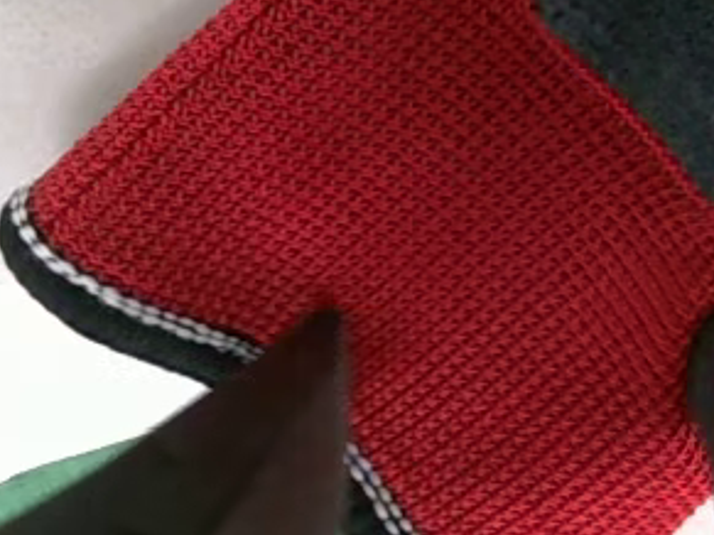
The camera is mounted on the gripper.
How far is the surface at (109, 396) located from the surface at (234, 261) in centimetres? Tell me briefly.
About 3.0 cm.

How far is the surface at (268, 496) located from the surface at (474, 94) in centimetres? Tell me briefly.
About 4.7 cm.

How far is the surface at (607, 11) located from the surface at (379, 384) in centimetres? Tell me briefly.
About 4.9 cm.

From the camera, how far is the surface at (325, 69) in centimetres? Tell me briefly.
9.7 cm or so.

